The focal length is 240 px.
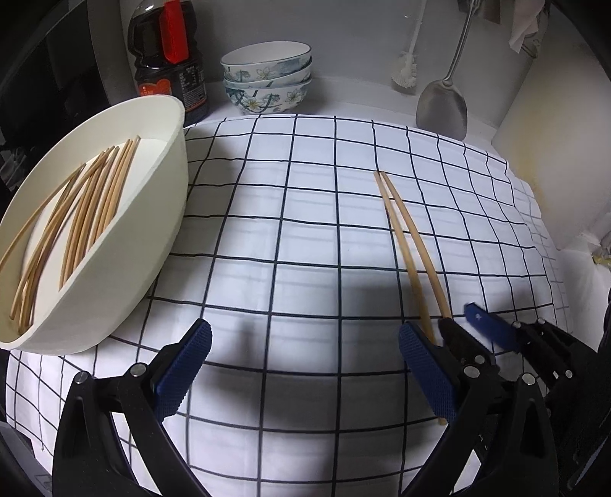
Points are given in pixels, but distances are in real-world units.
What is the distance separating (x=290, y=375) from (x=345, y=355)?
0.124 feet

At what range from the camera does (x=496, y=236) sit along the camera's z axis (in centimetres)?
20.2

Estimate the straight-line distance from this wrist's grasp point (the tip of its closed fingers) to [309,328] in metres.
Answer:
0.02

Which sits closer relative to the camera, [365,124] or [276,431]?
[276,431]

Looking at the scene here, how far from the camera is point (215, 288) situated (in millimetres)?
158

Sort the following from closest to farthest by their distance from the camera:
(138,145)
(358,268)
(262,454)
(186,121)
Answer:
(262,454), (358,268), (138,145), (186,121)

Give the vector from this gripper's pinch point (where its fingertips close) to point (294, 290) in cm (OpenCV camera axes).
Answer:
(-0.8, -1.1, 3.2)

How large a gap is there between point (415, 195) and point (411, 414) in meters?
0.20

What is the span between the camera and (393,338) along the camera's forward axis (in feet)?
0.49

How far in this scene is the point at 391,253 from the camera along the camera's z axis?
182mm

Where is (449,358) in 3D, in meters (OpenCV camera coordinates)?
(0.056, 0.039, 0.072)

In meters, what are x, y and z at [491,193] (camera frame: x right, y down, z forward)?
(0.259, -0.086, 0.242)

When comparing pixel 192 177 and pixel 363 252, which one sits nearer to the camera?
pixel 363 252

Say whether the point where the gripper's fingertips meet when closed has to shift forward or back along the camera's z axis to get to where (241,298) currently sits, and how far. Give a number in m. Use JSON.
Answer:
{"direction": "forward", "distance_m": 0.025}

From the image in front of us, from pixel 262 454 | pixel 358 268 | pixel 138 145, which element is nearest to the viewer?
pixel 262 454

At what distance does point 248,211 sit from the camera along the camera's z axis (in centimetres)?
19.4

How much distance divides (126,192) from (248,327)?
171 mm

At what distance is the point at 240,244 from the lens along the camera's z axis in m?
0.18

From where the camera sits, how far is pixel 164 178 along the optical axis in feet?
0.39

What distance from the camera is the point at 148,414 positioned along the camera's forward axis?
1.73 inches

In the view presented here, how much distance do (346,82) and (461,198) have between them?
10.02 inches

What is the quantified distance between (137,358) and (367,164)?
0.28 metres

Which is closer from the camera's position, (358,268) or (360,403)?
(360,403)

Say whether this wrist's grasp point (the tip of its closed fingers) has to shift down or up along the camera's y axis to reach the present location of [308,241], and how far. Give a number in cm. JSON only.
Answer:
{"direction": "up", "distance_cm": 4.6}

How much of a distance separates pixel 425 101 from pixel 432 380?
1.109 feet

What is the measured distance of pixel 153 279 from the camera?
144mm

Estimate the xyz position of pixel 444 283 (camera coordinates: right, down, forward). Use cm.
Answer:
(11.7, 2.3, 17.1)
